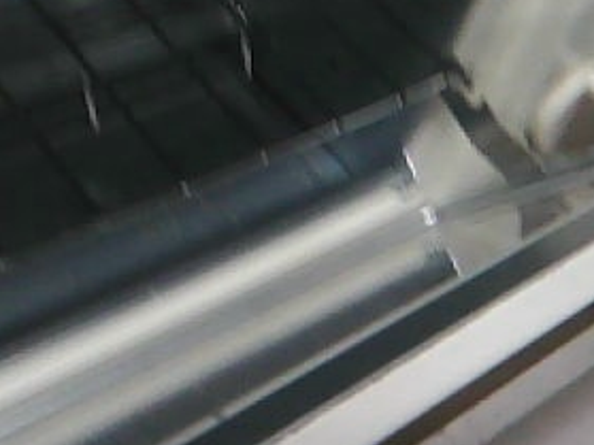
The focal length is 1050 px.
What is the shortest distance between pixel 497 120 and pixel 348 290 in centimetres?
7.6

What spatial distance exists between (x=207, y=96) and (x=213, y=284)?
71mm

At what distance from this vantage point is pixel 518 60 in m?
0.29

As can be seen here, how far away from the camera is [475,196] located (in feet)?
0.94

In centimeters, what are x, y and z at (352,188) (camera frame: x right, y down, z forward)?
(1.5, -0.9, 28.2)

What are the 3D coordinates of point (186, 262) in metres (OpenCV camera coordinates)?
(-0.027, 0.010, 0.259)

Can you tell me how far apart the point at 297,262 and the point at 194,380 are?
42mm

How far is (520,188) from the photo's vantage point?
28.7cm

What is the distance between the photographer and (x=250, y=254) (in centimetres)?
26.4

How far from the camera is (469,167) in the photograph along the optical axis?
0.958 feet

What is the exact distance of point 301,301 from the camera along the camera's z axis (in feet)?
0.85

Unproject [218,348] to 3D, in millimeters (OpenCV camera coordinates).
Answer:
(-19, 30, 250)

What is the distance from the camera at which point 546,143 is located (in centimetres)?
29.6

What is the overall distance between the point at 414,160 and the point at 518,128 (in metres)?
0.03

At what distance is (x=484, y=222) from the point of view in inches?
11.01

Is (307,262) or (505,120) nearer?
(307,262)

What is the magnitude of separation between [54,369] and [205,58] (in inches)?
4.60

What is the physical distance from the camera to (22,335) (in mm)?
237

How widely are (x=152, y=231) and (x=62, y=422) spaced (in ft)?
0.18
